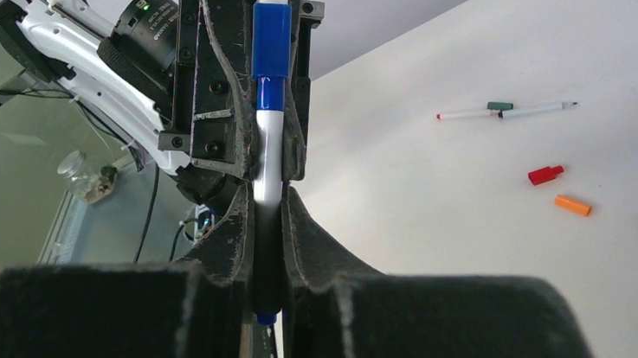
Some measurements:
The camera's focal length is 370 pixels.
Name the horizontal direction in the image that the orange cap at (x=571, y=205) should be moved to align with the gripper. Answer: Left.
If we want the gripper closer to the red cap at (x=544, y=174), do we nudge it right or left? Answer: Right.
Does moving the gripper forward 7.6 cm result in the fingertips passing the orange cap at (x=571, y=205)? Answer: Nope.
